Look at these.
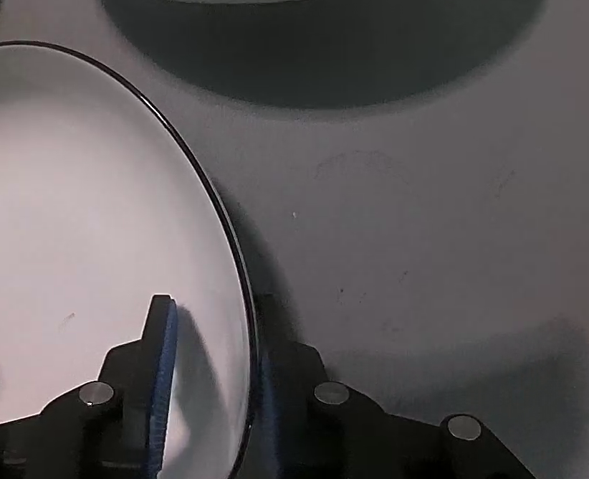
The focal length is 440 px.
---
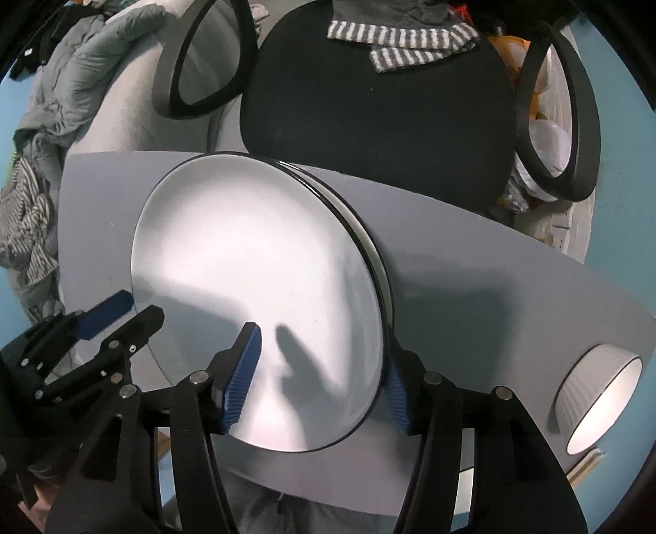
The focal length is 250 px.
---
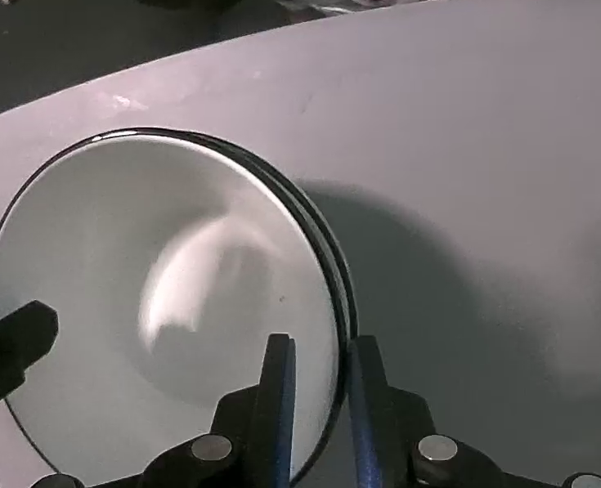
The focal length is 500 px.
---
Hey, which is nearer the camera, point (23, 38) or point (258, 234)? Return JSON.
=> {"estimate": "point (258, 234)"}
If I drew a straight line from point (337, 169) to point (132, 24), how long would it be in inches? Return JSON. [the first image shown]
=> {"estimate_in": 3}
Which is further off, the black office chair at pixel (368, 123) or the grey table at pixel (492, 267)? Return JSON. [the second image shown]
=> {"estimate": "black office chair"}
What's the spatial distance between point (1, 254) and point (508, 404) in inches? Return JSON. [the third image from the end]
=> {"estimate_in": 7}
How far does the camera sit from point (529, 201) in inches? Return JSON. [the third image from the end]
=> {"estimate_in": 4}
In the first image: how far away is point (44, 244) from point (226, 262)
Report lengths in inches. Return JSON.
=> {"estimate_in": 3}
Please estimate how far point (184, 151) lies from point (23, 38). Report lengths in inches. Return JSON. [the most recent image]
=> {"estimate_in": 18}
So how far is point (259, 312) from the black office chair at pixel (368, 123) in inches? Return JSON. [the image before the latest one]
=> {"estimate_in": 13}
